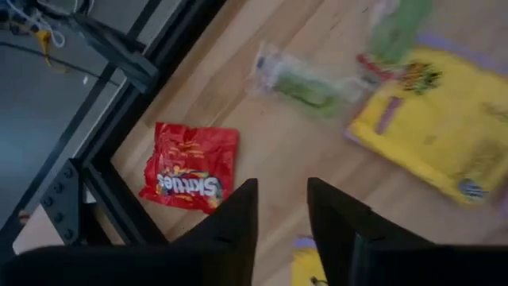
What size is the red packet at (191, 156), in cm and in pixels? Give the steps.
True size ≈ 6.6 cm
Endpoints: (182, 208), (197, 128)
Size in pixels = √((197 - 182)² + (208 - 128)²) = 81 px
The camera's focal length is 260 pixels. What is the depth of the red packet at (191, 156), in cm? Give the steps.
Depth = focal length × true size / size in pixels = 260 × 6.6 / 81 = 21.2 cm
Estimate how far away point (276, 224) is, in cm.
18.6
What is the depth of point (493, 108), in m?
0.136
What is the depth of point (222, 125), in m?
0.203
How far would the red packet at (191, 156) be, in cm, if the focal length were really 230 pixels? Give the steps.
Depth = focal length × true size / size in pixels = 230 × 6.6 / 81 = 18.7 cm
